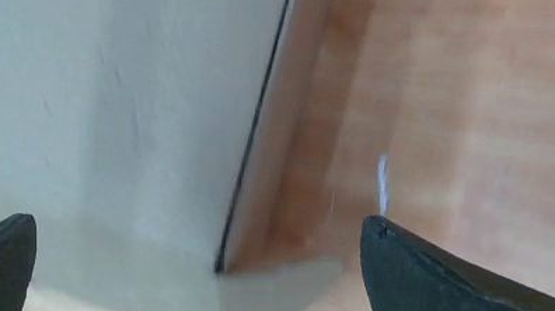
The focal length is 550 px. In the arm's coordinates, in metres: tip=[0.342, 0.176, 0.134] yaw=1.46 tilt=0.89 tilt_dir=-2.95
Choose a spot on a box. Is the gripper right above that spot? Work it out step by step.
Box: pixel (59, 18)
Going straight down, the gripper lands at: (235, 203)
Error right in the picture ~ -0.076 m
Error up in the picture ~ 0.073 m
Picture right, in the arm's axes = (cos(yaw), sin(yaw)) = (cos(1.46), sin(1.46)) = (0.111, 0.994)
Picture up, in the arm's axes = (-sin(yaw), cos(yaw)) = (-0.994, 0.111)
Move = error right * picture right + error up * picture up = -0.076 * (0.111, 0.994) + 0.073 * (-0.994, 0.111) = (-0.081, -0.067) m
Target = tip + move = (0.342, 0.176) + (-0.081, -0.067) = (0.261, 0.109) m
Distance to move = sqrt((-0.081)**2 + (-0.067)**2) = 0.105 m
Lined up (within 0.02 m)? 0.105 >= 0.02, so no
